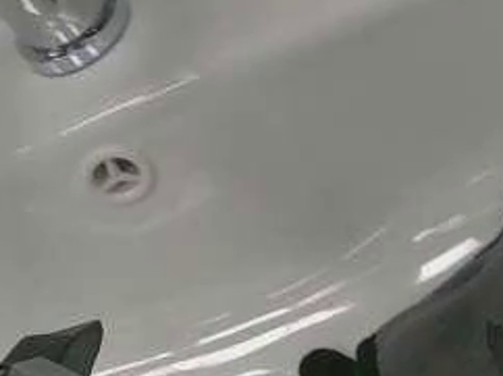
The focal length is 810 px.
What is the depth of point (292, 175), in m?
0.331
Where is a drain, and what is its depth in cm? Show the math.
Location: (121, 175)
Opposite edges: (86, 176), (152, 176)
Size in the image = 152 - 86 = 66 px
Real size ~ 2.7 cm
Depth = focal length * real size / size in the image = 810 * 2.7 / 66 = 33.1 cm
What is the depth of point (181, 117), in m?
0.318
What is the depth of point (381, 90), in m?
0.311
